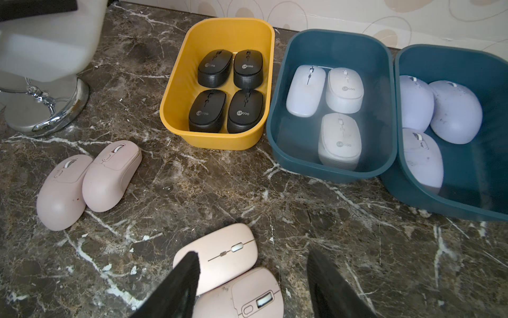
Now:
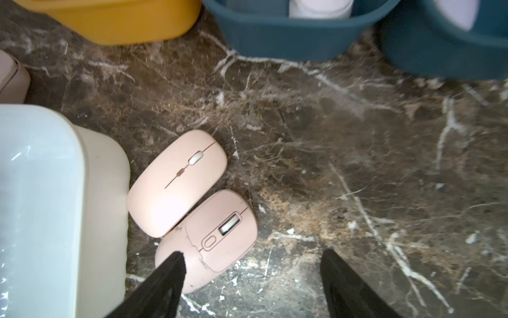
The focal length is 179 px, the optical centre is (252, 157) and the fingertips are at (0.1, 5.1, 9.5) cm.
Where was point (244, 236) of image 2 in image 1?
[273, 314]
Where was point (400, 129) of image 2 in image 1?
[401, 244]
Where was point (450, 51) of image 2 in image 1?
[426, 200]
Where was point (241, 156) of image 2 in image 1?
[276, 242]
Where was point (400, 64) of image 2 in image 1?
[396, 196]
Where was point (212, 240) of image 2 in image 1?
[250, 309]
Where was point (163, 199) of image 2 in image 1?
[206, 269]
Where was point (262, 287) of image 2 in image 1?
out of view
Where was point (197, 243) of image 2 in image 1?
[238, 307]
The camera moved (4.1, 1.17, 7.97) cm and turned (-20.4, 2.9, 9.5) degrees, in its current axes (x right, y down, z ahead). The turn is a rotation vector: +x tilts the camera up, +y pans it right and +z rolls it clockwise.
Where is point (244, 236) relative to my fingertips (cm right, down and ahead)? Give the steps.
Same point in image 1: (273, 314)
Lens distortion: small
Without the rotation = (273, 314) rotated by (20.4, -2.9, -9.5) degrees = (277, 221)
Parallax in x = 277 - 244 = 33 px
Pixels from centre = 277 - 252 = 25 px
Depth = (focal length * move right - pixels from centre * move ahead) / parallax = (179 * 4.1 - 25 * 7.97) / 33 = (733.9 - 199.25) / 33 = 534.65 / 33 = 16.2 cm
Right of the camera: about -0.8 cm
Down from the camera: about 6.6 cm
From the fingertips = (right, down, depth) - fingertips = (-0.8, 6.6, 16.2) - (0.1, 5.1, 9.5) = (-0.9, 1.5, 6.7) cm
Between the fingers? no
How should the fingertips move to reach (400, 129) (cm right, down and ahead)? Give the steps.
Same point in image 1: (401, 244)
Lens distortion: small, but non-square pixels can throw off triangulation
Depth by eye: about 18.2 cm
Right of the camera: about 15.1 cm
Down from the camera: about -2.7 cm
From the fingertips = (right, down, depth) - fingertips = (15.1, -2.7, 18.2) - (0.1, 5.1, 9.5) = (15.0, -7.8, 8.7) cm
Between the fingers? no
